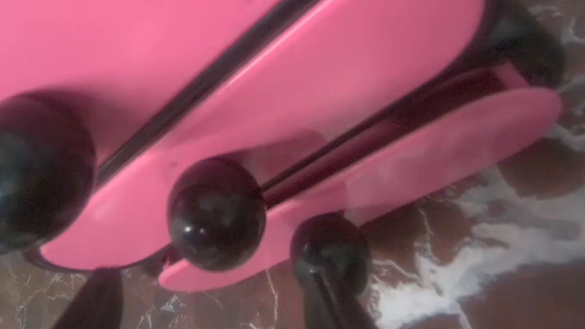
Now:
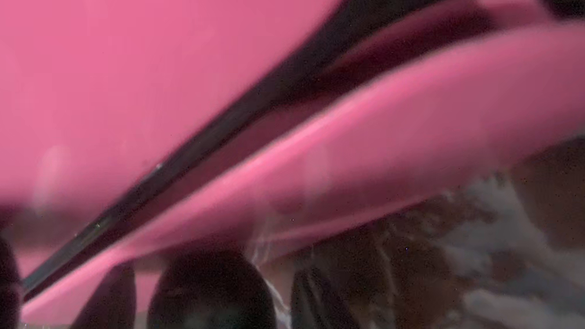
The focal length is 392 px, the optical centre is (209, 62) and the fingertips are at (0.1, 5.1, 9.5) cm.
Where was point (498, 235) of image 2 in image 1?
[490, 192]
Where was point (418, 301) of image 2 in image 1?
[445, 235]
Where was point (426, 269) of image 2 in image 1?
[449, 217]
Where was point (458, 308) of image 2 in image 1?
[469, 235]
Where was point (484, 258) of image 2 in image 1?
[483, 206]
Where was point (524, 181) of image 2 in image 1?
[504, 164]
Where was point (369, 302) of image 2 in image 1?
[413, 241]
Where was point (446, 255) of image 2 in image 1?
[461, 207]
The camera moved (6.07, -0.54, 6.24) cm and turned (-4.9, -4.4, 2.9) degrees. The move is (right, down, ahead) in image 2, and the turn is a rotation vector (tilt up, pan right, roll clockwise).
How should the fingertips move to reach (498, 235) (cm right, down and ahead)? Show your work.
Match in image 1: (490, 192)
Lens distortion: small
Corrected for the turn = (490, 192) rotated by (4.9, 4.4, -2.9) degrees = (537, 147)
Parallax in y = 147 - 235 = -88 px
Pixels from centre = 147 - 62 = 85 px
Depth = (focal length * move down - pixels from centre * move ahead) / parallax = (392 * (-0.54) - 85 * 6.24) / (-88) = (-211.68 - 530.4) / (-88) = -742.08 / (-88) = 8.4 cm
Right of the camera: about 6.2 cm
Down from the camera: about 3.5 cm
From the fingertips = (right, down, depth) - fingertips = (6.2, 3.5, 8.4) - (0.1, 5.1, 9.5) = (6.1, -1.6, -1.1) cm
Is that point where the fingertips would close? no
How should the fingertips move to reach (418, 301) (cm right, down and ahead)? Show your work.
Match in image 1: (445, 235)
Lens distortion: small
Corrected for the turn = (445, 235) rotated by (4.9, 4.4, -2.9) degrees = (487, 191)
Parallax in y = 191 - 301 = -110 px
Pixels from centre = 191 - 62 = 129 px
Depth = (focal length * move down - pixels from centre * move ahead) / parallax = (392 * (-0.54) - 129 * 6.24) / (-110) = (-211.68 - 804.96) / (-110) = -1016.64 / (-110) = 9.2 cm
Right of the camera: about 5.0 cm
Down from the camera: about 5.3 cm
From the fingertips = (right, down, depth) - fingertips = (5.0, 5.3, 9.2) - (0.1, 5.1, 9.5) = (4.9, 0.2, -0.3) cm
Is that point where the fingertips would close? maybe
